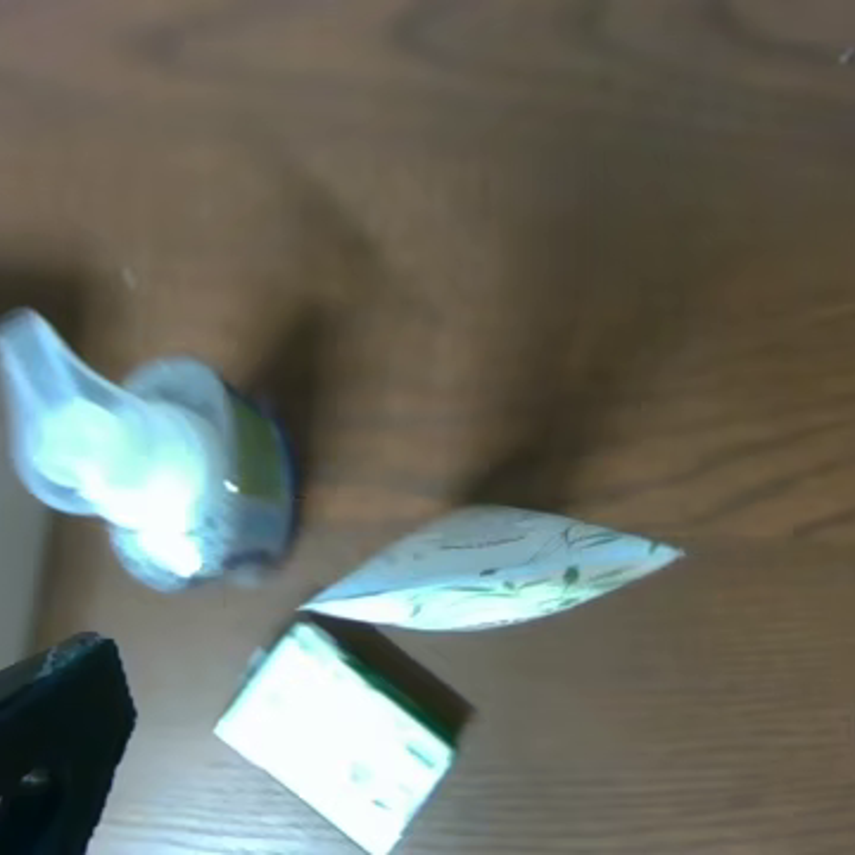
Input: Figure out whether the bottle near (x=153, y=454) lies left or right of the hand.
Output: The answer is left.
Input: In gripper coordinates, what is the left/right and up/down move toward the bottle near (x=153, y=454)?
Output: Move 9.9 cm left and 3.2 cm down.
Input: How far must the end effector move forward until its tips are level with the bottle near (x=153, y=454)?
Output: 13.2 cm in the pointing direction.
